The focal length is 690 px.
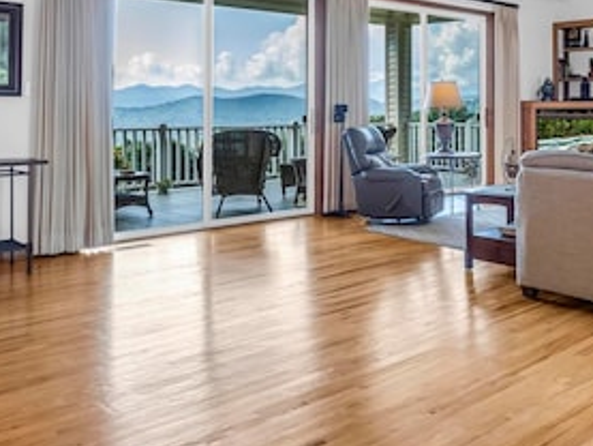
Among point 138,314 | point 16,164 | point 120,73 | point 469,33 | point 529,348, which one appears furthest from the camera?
point 469,33

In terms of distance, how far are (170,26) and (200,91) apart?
0.63m

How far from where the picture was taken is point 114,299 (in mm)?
4429

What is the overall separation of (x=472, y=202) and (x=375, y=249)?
114 cm

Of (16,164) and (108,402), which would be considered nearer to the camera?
(108,402)

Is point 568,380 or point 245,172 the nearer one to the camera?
point 568,380

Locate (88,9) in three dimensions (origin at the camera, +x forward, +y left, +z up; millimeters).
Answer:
(5546, 1581, 1669)

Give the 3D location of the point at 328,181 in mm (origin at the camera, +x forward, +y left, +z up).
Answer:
(7206, -350, 445)

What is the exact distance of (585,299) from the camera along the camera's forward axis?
370cm

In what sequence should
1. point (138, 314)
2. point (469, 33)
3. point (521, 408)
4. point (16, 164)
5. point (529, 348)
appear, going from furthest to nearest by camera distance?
point (469, 33)
point (16, 164)
point (138, 314)
point (529, 348)
point (521, 408)

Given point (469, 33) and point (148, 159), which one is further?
point (469, 33)

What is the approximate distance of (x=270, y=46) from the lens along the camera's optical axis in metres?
6.98

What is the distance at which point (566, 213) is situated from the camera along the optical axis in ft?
12.0

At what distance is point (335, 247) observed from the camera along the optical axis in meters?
5.66

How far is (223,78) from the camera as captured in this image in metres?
6.69

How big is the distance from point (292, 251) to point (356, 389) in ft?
8.91

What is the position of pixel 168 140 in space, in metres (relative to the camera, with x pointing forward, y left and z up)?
(6.70, 1.16, 0.79)

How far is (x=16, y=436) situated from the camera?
2722 millimetres

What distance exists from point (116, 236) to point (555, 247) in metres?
3.79

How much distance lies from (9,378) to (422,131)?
6177 mm

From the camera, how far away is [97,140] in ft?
18.9

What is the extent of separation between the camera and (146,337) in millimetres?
3688

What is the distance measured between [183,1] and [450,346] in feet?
14.4
